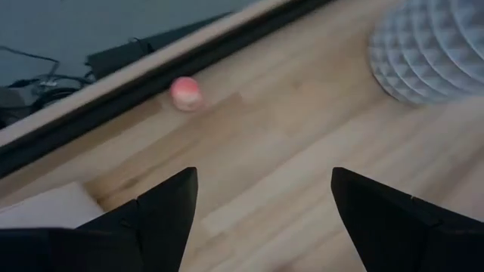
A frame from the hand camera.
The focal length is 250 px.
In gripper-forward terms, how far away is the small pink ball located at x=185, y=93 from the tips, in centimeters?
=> 13.6 cm.
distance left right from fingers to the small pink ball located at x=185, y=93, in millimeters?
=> Left: 66 mm.
